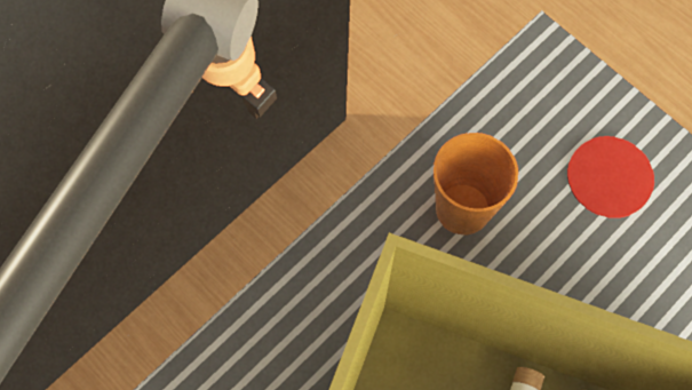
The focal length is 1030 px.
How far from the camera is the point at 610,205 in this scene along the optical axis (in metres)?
1.19

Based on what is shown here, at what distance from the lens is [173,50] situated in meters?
0.82

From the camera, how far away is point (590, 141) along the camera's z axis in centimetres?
122.3

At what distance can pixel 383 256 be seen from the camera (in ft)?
3.09

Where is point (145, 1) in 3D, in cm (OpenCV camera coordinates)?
(-24.3, -23.5, 126.0)

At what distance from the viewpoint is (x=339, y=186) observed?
2114 millimetres

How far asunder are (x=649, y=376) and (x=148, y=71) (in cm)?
57.4

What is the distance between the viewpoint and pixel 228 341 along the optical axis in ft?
3.72

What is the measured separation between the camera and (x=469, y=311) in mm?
1044

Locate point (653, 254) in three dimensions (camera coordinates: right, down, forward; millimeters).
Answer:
(353, 68, 1177)

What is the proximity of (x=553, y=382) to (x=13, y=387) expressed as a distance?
1.08m

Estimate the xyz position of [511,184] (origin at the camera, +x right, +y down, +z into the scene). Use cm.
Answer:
(17.6, -1.1, 109.5)

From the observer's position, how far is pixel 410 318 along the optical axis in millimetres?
1143

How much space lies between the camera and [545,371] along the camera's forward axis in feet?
3.69
